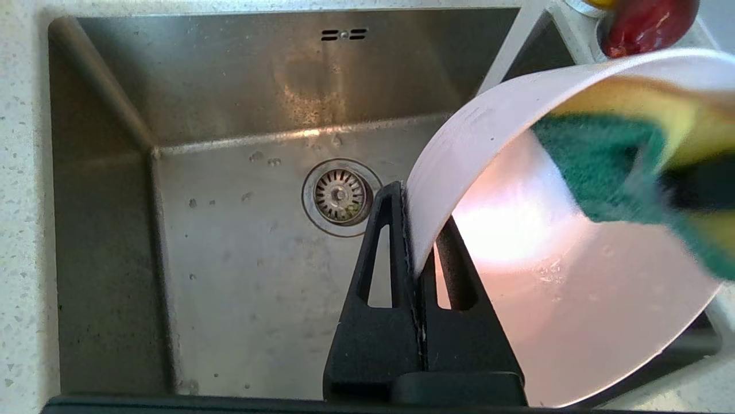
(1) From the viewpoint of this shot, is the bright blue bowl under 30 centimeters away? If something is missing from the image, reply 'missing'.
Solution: missing
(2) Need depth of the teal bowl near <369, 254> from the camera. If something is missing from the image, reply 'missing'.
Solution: missing
(3) Point to the pale pink bowl. If something is missing from the image, reply 'missing'.
Solution: <573, 299>
(4) Give a pixel on the steel sink, and its distance along the optical axis in cm. If something is missing from the image, reply 'missing'.
Solution: <229, 259>, 46.8 centimeters
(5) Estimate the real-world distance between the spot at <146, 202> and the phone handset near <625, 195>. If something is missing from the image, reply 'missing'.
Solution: missing
